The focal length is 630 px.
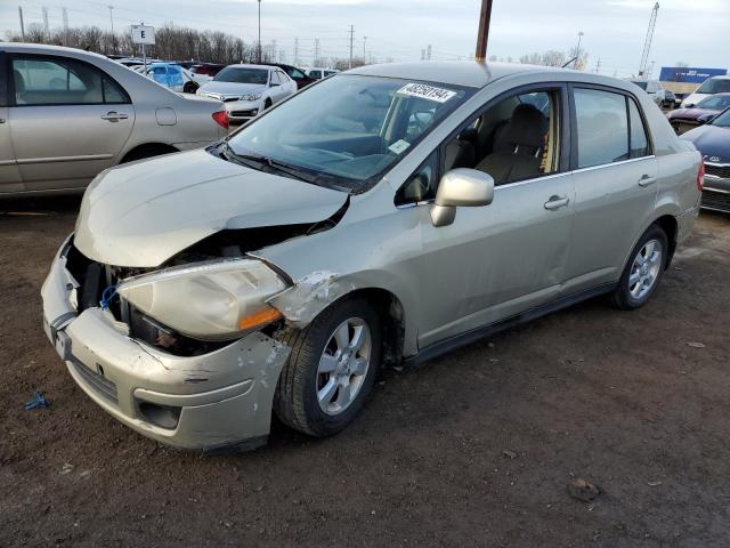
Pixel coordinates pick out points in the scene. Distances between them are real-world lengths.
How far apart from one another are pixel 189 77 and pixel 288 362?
2232 cm

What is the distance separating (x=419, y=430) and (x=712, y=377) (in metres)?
2.10

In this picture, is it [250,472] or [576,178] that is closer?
[250,472]

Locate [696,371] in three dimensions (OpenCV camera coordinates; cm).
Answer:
(212, 63, 402)

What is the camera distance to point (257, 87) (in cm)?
1589

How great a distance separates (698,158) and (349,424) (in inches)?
146

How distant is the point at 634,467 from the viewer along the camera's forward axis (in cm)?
297

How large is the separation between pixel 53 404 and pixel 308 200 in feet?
5.36

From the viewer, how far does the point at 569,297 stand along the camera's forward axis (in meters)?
4.20

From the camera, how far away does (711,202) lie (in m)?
8.31

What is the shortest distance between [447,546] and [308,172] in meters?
1.85

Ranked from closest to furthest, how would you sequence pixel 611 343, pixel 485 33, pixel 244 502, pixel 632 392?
pixel 244 502 → pixel 632 392 → pixel 611 343 → pixel 485 33

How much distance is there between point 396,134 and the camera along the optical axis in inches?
131

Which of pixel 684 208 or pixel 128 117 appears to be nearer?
pixel 684 208

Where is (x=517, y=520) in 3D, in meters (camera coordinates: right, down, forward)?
(0.62, 1.00, 2.56)

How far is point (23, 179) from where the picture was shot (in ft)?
19.0

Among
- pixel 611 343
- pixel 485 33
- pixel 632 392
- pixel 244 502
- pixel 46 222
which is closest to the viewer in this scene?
pixel 244 502

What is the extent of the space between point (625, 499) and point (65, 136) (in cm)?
550

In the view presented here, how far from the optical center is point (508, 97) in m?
3.53

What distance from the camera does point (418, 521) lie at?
2.51 meters

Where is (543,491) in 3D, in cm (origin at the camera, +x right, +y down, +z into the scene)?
(78, 95, 274)

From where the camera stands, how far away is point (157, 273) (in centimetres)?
254

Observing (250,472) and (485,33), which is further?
(485,33)
